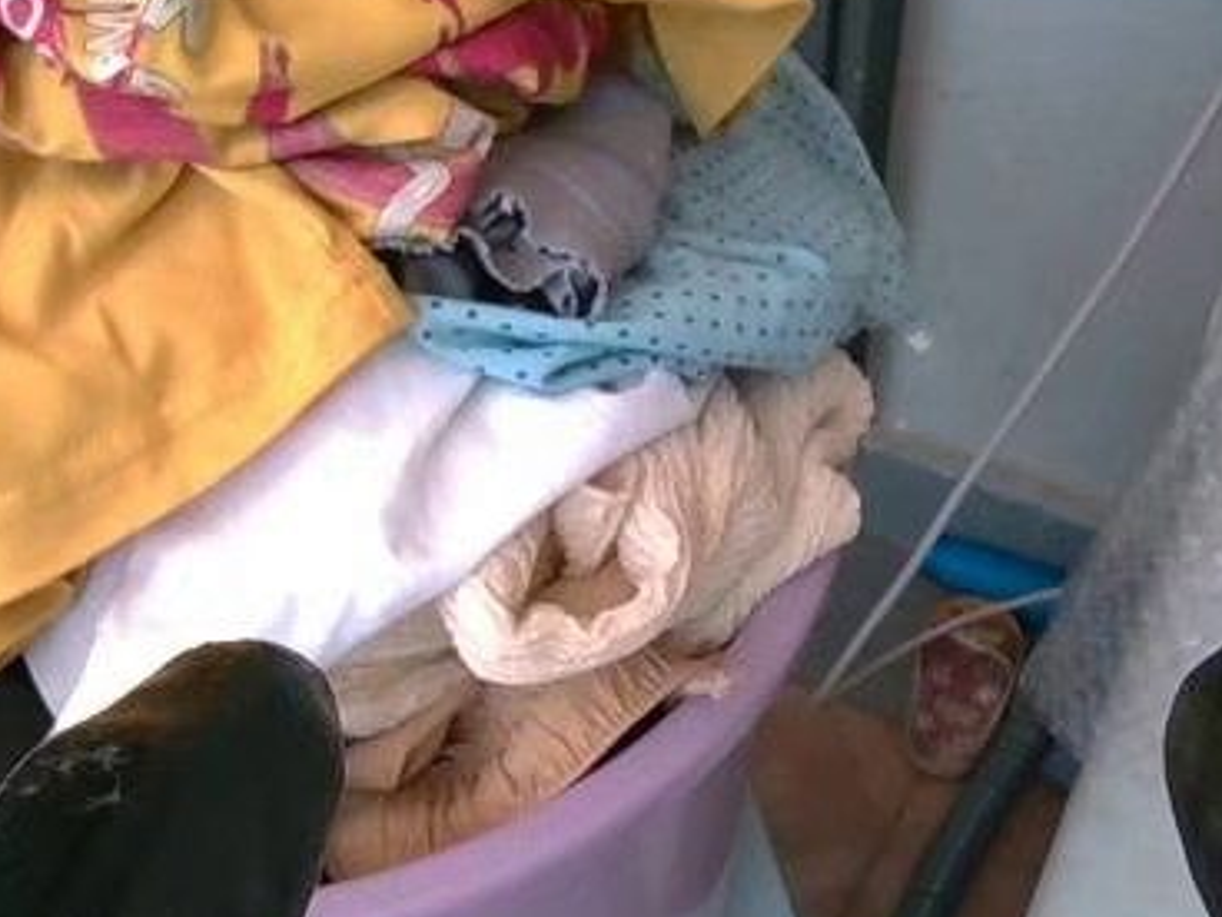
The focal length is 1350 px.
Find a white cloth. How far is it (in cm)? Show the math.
Pixel: (416, 466)
Endpoints: (289, 430), (414, 607)
Span in the image = √((414 − 289)² + (607 − 430)²) = 217 px
Actual span ≈ 4.6 cm
Depth = focal length × actual span / span in the image = 1350 × 4.6 / 217 = 28.6 cm
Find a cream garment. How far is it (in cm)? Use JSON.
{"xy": [675, 543], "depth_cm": 29.4}
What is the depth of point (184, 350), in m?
0.273
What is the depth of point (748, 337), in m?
0.317
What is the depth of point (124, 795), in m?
0.071
